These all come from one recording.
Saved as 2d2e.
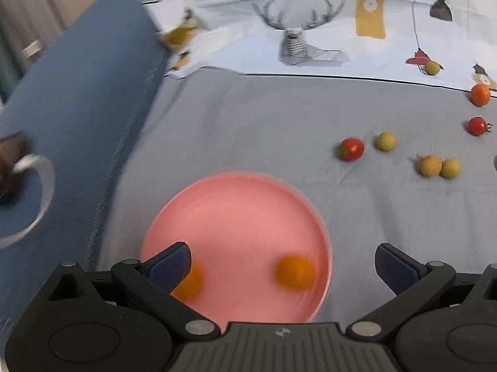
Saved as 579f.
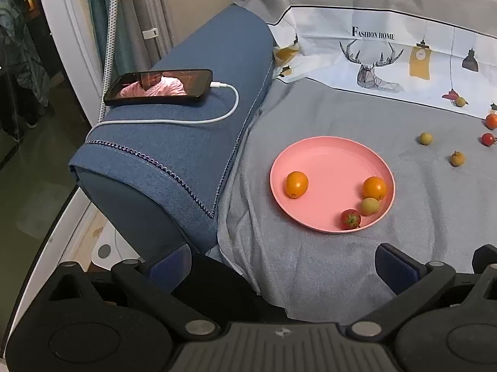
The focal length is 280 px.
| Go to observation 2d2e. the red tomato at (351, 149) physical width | 38 millimeters |
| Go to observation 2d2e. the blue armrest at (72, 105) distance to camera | 260 millimeters |
